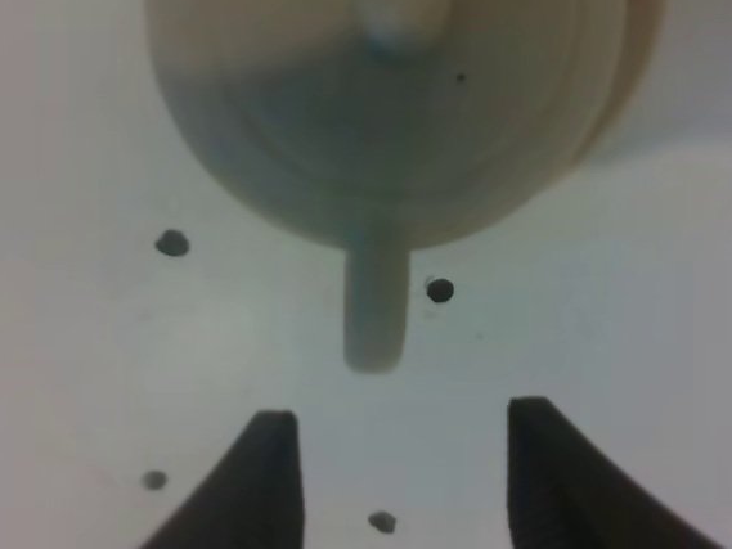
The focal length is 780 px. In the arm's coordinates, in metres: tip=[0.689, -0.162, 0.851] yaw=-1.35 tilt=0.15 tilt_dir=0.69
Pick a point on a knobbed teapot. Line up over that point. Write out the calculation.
Knobbed teapot: pixel (390, 100)
Spot straight below the gripper: (388, 266)
Error right in the image ≈ 0.000 m
Error up in the image ≈ 0.044 m
Image right, in the arm's axes = (cos(yaw), sin(yaw)) = (cos(-1.35), sin(-1.35)) = (0.219, -0.976)
Image up, in the arm's axes = (-sin(yaw), cos(yaw)) = (0.976, 0.219)
Move = error right × image right + error up × image up = 0.000 × (0.219, -0.976) + 0.044 × (0.976, 0.219) = (0.043, 0.010) m
Target = tip + move = (0.689, -0.162) + (0.043, 0.010) = (0.732, -0.152) m
Length of the move = √(0.043² + 0.010²) = 0.044 m
Lined up before moving (within 0.02 m)? 0.044 ≥ 0.02, so no
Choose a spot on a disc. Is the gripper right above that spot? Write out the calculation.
Disc: pixel (642, 48)
Spot straight below the gripper: (388, 266)
Error right in the image ≈ 0.061 m
Error up in the image ≈ 0.057 m
Image right, in the arm's axes = (cos(yaw), sin(yaw)) = (cos(-1.35), sin(-1.35)) = (0.219, -0.976)
Image up, in the arm's axes = (-sin(yaw), cos(yaw)) = (0.976, 0.219)
Move = error right × image right + error up × image up = 0.061 × (0.219, -0.976) + 0.057 × (0.976, 0.219) = (0.069, -0.047) m
Target = tip + move = (0.689, -0.162) + (0.069, -0.047) = (0.758, -0.209) m
Length of the move = √(0.069² + (-0.047)²) = 0.083 m
Lined up (within 0.02 m)? 0.083 ≥ 0.02, so no
